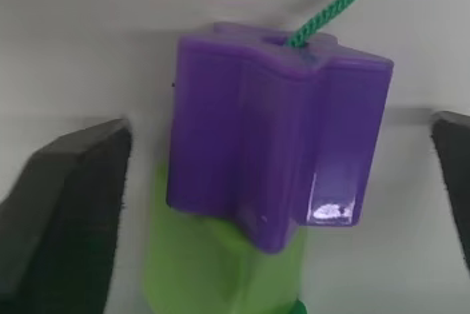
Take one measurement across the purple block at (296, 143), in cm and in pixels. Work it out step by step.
Actual size ≈ 3.4 cm
Opposite edges: (173, 129), (373, 152)
Apparent size = sqrt((373 - 173)^2 + (152 - 129)^2) = 201 px
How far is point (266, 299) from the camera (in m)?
0.097
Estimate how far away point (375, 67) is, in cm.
8.4
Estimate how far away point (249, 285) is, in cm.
8.8
